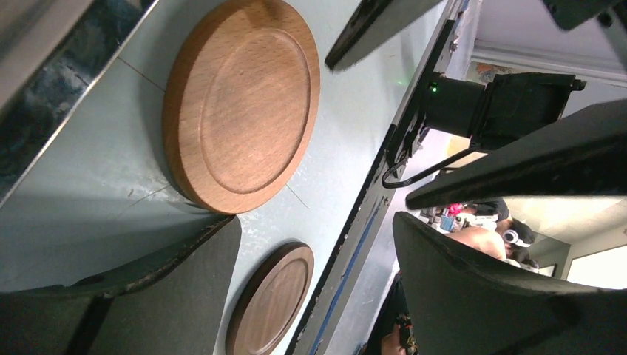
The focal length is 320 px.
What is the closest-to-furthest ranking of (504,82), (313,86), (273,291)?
(313,86)
(273,291)
(504,82)

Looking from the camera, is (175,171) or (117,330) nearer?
(117,330)

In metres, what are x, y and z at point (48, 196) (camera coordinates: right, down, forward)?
(-0.069, 0.005, 0.081)

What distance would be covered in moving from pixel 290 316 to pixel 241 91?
0.19 m

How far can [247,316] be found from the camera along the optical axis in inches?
7.23

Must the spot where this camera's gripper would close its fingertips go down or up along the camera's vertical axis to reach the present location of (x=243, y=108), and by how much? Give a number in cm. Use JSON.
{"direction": "up", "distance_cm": 4.6}

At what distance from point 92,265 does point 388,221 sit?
41.9cm

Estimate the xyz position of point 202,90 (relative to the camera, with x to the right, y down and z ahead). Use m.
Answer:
(-0.037, -0.029, 0.104)

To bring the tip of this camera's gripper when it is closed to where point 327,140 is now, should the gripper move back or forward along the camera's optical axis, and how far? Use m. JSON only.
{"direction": "forward", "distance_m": 0.063}

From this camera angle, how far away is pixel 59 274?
90 millimetres

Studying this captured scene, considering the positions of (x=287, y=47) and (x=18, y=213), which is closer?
(x=18, y=213)

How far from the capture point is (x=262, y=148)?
0.14 metres

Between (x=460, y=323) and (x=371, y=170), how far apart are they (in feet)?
0.85

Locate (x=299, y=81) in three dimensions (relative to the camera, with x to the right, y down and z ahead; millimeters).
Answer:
(-8, -46, 151)

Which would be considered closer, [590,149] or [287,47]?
[590,149]

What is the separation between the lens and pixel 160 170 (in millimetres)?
107

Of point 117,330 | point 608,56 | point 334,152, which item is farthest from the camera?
point 608,56

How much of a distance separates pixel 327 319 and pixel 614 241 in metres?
4.93

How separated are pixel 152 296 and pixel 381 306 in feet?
2.51

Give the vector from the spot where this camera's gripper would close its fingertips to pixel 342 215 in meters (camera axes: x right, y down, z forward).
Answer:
(0.026, 0.016, 0.146)

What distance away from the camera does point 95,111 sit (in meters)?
0.08

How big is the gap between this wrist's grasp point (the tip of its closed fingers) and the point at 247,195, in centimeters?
3.2

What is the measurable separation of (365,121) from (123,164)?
201mm

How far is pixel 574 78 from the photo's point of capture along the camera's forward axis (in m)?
0.29

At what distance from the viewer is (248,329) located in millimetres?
191

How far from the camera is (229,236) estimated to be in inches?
5.37

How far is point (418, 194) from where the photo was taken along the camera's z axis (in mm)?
119
